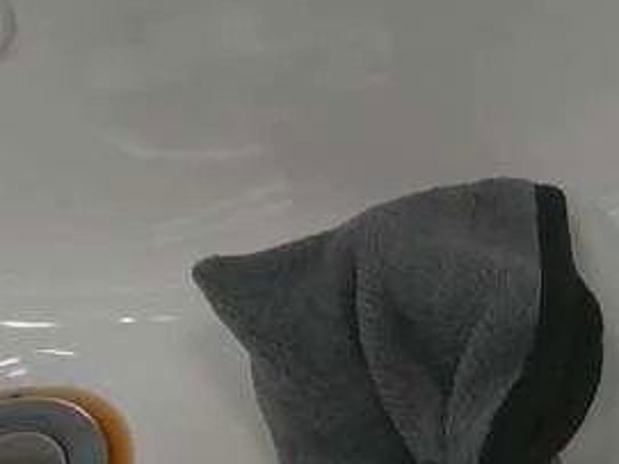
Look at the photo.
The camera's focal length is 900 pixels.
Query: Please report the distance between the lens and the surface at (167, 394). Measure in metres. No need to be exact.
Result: 0.27
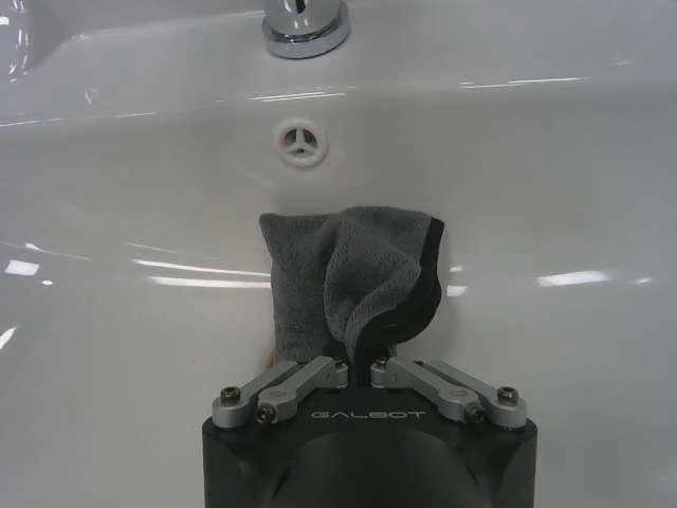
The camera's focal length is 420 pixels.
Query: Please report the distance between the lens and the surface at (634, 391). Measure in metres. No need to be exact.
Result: 0.20
